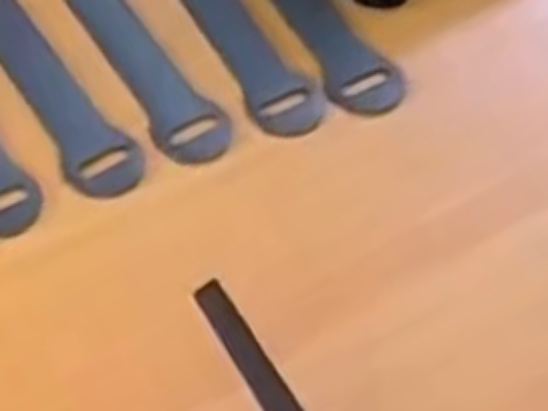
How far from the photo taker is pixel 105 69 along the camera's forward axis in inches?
17.14

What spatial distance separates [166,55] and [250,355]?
119 millimetres

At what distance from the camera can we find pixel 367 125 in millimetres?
444

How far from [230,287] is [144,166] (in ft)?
0.173

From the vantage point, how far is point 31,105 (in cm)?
42.2

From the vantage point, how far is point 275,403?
0.382 meters

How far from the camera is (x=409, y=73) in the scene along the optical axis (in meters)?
0.460

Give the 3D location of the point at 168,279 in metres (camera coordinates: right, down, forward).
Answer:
(-0.034, 0.024, 0.394)

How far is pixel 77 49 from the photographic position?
1.439ft

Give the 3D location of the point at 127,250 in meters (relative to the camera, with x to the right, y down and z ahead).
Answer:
(-0.047, 0.015, 0.397)

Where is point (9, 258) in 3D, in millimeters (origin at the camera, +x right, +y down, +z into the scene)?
(-86, 18, 392)

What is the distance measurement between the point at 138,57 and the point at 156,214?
6.6 cm

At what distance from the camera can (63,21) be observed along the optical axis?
445 millimetres

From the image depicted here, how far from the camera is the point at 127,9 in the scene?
1.482ft

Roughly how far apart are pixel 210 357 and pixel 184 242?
0.039 meters

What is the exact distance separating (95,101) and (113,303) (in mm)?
78

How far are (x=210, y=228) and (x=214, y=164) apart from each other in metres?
0.027

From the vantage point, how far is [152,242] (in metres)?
0.400
